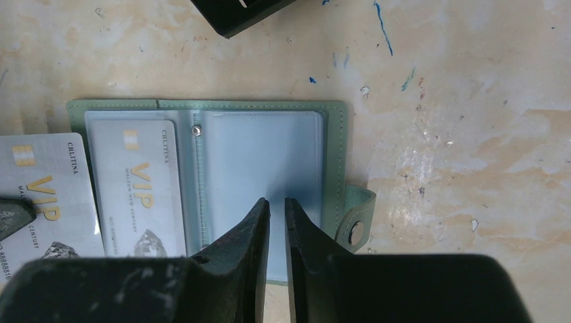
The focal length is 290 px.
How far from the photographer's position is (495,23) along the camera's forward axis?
0.122 m

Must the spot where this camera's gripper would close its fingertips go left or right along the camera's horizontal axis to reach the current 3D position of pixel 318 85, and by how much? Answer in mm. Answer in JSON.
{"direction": "right", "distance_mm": 20}

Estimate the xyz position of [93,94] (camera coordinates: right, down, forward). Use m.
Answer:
(-0.114, -0.041, 0.170)

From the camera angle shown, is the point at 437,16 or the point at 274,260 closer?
the point at 437,16

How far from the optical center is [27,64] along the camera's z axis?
0.175 meters

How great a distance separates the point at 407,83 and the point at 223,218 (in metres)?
0.117

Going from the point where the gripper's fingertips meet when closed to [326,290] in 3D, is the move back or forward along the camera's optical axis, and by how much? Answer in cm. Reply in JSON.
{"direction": "back", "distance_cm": 10.9}

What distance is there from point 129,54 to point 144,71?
0.040 ft

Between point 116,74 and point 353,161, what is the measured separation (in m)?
0.140

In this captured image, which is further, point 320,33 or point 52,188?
point 52,188

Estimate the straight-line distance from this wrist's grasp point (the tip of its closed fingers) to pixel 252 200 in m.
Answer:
0.015

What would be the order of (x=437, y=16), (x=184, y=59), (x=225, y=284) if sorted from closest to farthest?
(x=225, y=284) < (x=437, y=16) < (x=184, y=59)

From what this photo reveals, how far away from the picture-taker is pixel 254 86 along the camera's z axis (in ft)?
0.490

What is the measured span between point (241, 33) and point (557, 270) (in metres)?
0.192

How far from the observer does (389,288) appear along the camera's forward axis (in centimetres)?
3.1

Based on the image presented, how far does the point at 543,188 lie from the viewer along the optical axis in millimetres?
132

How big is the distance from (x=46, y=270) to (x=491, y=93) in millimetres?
158

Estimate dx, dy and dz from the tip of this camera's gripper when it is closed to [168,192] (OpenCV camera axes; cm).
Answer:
(-6.2, -0.4, 1.3)

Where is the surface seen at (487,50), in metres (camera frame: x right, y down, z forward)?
(0.088, -0.049, 0.125)

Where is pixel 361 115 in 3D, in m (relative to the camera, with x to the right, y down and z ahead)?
(0.037, -0.023, 0.142)

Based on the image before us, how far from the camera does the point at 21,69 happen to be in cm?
17.7

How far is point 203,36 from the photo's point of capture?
0.149m

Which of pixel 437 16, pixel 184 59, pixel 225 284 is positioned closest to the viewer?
pixel 225 284

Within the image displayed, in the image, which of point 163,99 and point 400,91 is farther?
point 163,99

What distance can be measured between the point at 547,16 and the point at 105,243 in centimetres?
25.1

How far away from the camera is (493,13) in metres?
0.121

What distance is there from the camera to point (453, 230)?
0.476 feet
